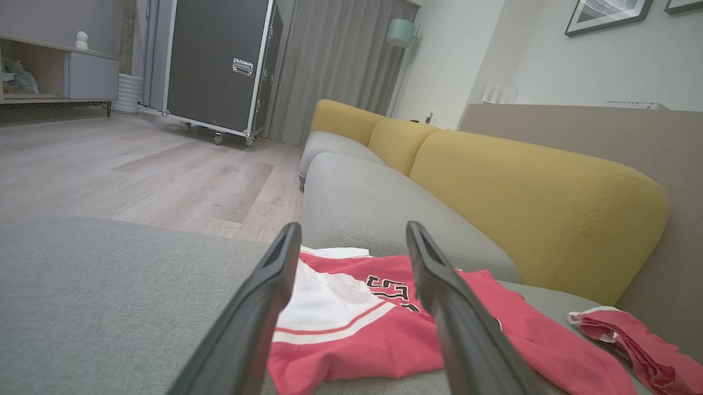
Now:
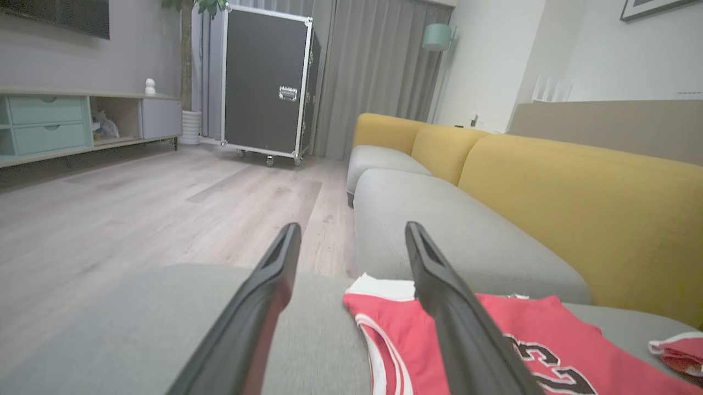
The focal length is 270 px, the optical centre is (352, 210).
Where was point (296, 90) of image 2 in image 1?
[252, 64]
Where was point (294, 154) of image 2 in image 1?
[246, 133]
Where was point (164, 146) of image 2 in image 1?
[94, 111]
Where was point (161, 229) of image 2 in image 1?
[77, 196]
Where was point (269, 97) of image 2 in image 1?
[221, 69]
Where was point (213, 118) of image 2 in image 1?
[157, 87]
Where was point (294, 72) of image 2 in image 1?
[251, 46]
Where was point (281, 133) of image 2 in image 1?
[233, 109]
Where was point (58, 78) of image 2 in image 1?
out of view
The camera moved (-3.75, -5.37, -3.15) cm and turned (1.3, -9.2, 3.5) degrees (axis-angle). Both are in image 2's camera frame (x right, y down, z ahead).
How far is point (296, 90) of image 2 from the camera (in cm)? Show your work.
Same point in image 1: (252, 64)
Lens distortion: small
With the camera's turn undone = (252, 64) rotated by (-1.3, 9.2, -3.5) degrees = (292, 83)
Shift in y = 83 - 90 = -7 px, too small to triangulate
Depth by eye ≈ 233.7 cm
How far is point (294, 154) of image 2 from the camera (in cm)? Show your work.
Same point in image 1: (246, 133)
Lens distortion: small
With the camera's turn undone = (246, 133) rotated by (-1.3, 9.2, -3.5) degrees = (290, 148)
Shift in y = 148 - 154 = -6 px, too small to triangulate
Depth by eye ≈ 251.8 cm
